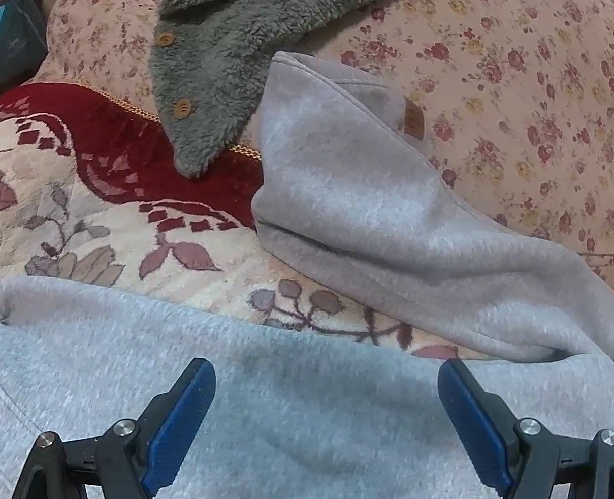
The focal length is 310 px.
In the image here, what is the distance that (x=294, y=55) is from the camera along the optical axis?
25.8cm

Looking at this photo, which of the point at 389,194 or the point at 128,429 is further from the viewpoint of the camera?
the point at 389,194

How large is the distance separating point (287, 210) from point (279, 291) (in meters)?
0.065

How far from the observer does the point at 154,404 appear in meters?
0.076

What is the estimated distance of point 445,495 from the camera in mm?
123

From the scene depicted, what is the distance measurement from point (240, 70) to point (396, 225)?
9.89 inches

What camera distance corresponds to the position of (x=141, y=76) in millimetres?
352

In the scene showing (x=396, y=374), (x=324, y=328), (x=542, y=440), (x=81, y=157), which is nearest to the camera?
(x=542, y=440)

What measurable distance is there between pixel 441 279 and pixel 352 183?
0.105 meters

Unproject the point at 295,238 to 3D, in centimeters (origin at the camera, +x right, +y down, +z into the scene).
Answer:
(-1.0, -1.0, 26.6)

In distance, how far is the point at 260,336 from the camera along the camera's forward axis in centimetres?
17.7

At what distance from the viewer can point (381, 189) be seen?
235 mm

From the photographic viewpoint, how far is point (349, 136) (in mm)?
233

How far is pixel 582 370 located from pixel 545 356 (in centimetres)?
4.2

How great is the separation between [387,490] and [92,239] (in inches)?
13.65

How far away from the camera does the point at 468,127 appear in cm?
32.5

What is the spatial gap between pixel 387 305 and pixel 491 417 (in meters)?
0.182

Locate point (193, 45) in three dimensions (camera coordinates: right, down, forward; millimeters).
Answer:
(-151, -269, 327)

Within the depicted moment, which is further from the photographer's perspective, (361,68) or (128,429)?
(361,68)

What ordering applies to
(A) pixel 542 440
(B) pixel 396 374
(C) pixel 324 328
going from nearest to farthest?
(A) pixel 542 440 < (B) pixel 396 374 < (C) pixel 324 328

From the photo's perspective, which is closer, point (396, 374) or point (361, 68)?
point (396, 374)

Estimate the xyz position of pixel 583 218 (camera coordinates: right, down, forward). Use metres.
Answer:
(0.398, -0.056, 0.319)

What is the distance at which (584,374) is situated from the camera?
146mm
